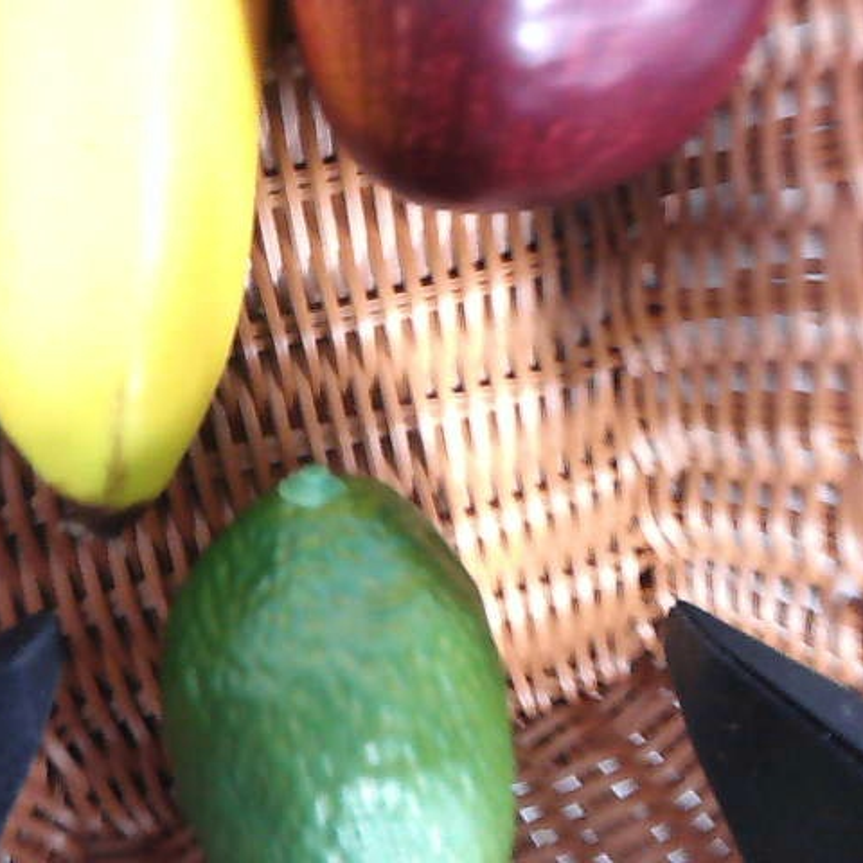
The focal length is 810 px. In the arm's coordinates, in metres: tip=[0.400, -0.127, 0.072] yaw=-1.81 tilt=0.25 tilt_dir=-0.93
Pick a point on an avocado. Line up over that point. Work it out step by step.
Avocado: at (338, 680)
Going straight down, the gripper lands at: (374, 628)
Gap right in the image: about -0.007 m
Gap up in the image: about -0.002 m
Image right, in the arm's axes = (cos(yaw), sin(yaw)) = (cos(-1.81), sin(-1.81)) = (-0.237, -0.972)
Image up, in the arm's axes = (-sin(yaw), cos(yaw)) = (0.972, -0.237)
Move = gap right * image right + gap up * image up = -0.007 * (-0.237, -0.972) + (-0.002) * (0.972, -0.237) = (0.000, 0.007) m
New position = tip + move = (0.400, -0.127) + (0.000, 0.007) = (0.400, -0.120) m
Length of the move = sqrt(0.000^2 + 0.007^2) = 0.007 m
Lined up already (within 0.02 m)? 0.007 < 0.02, so yes
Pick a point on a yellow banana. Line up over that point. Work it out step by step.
Yellow banana: at (97, 232)
Going straight down, the gripper lands at: (374, 628)
Gap right in the image: about -0.036 m
Gap up in the image: about 0.057 m
Image right, in the arm's axes = (cos(yaw), sin(yaw)) = (cos(-1.81), sin(-1.81)) = (-0.237, -0.972)
Image up, in the arm's axes = (-sin(yaw), cos(yaw)) = (0.972, -0.237)
Move = gap right * image right + gap up * image up = -0.036 * (-0.237, -0.972) + 0.057 * (0.972, -0.237) = (0.064, 0.021) m
New position = tip + move = (0.400, -0.127) + (0.064, 0.021) = (0.464, -0.106) m
Length of the move = sqrt(0.064^2 + 0.021^2) = 0.067 m
Lined up already (within 0.02 m)? 0.067 >= 0.02, so no
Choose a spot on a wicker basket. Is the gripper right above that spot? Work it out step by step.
Wicker basket: at (534, 468)
Going straight down, the gripper lands at: (374, 628)
Gap right in the image: about 0.040 m
Gap up in the image: about 0.015 m
Image right, in the arm's axes = (cos(yaw), sin(yaw)) = (cos(-1.81), sin(-1.81)) = (-0.237, -0.972)
Image up, in the arm's axes = (-sin(yaw), cos(yaw)) = (0.972, -0.237)
Move = gap right * image right + gap up * image up = 0.040 * (-0.237, -0.972) + 0.015 * (0.972, -0.237) = (0.005, -0.042) m
New position = tip + move = (0.400, -0.127) + (0.005, -0.042) = (0.405, -0.169) m
Length of the move = sqrt(0.005^2 + (-0.042)^2) = 0.042 m
Lined up (within 0.02 m)? 0.042 >= 0.02, so no
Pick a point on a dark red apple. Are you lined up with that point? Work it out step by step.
Dark red apple: at (527, 81)
Going straight down, the gripper lands at: (374, 628)
Gap right in the image: about 0.016 m
Gap up in the image: about 0.074 m
Image right, in the arm's axes = (cos(yaw), sin(yaw)) = (cos(-1.81), sin(-1.81)) = (-0.237, -0.972)
Image up, in the arm's axes = (-sin(yaw), cos(yaw)) = (0.972, -0.237)
Move = gap right * image right + gap up * image up = 0.016 * (-0.237, -0.972) + 0.074 * (0.972, -0.237) = (0.068, -0.033) m
New position = tip + move = (0.400, -0.127) + (0.068, -0.033) = (0.468, -0.160) m
Length of the move = sqrt(0.068^2 + (-0.033)^2) = 0.076 m
Lined up (within 0.02 m)? 0.076 >= 0.02, so no
